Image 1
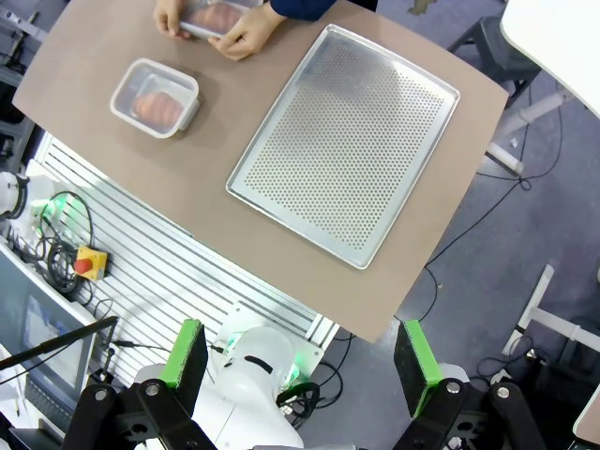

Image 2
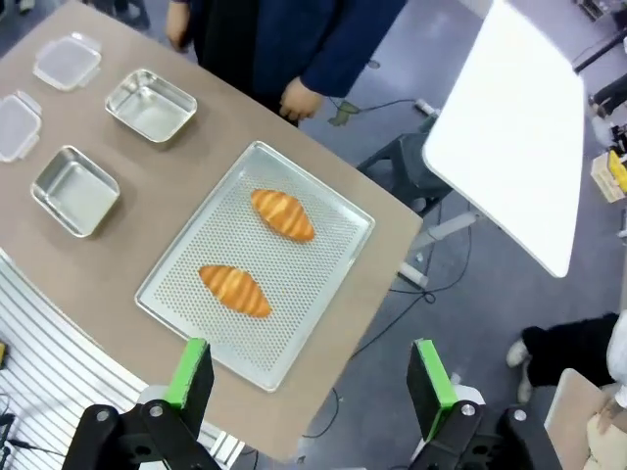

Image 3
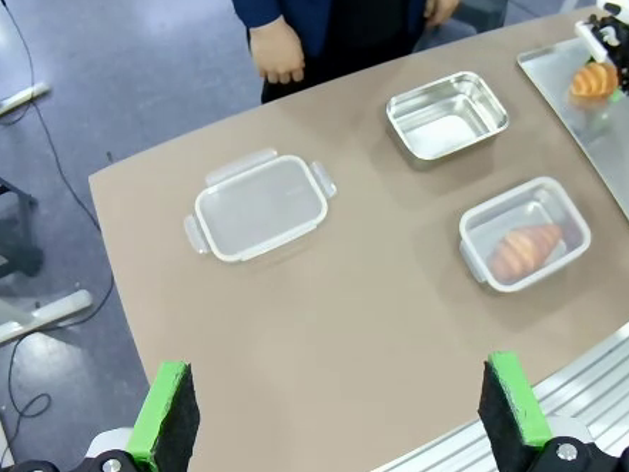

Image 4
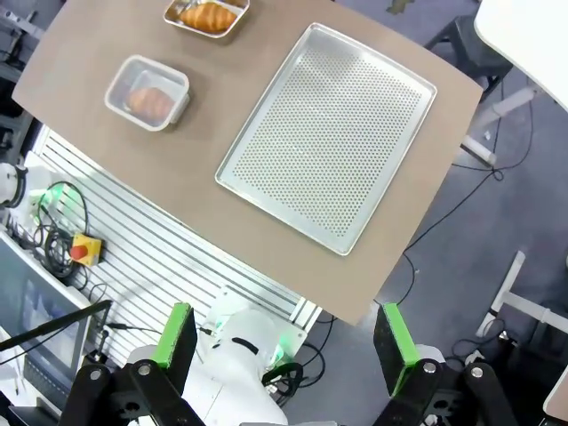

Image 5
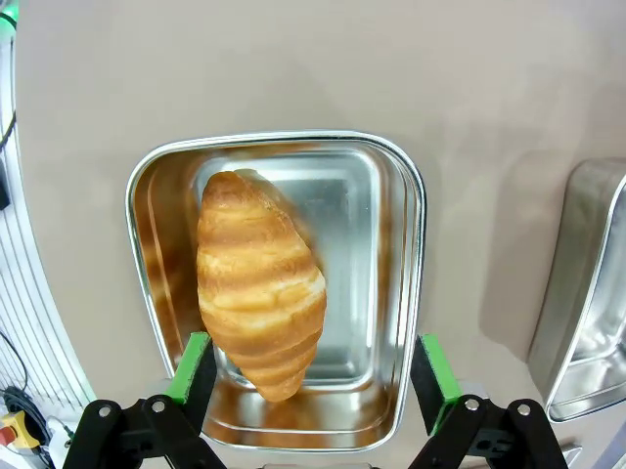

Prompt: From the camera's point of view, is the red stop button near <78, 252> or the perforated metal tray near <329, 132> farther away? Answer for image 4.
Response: red stop button

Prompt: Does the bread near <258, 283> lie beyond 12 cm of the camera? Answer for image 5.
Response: yes

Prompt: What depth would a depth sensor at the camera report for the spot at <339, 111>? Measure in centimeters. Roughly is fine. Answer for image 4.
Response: 63

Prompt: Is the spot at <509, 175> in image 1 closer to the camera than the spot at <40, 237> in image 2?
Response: no

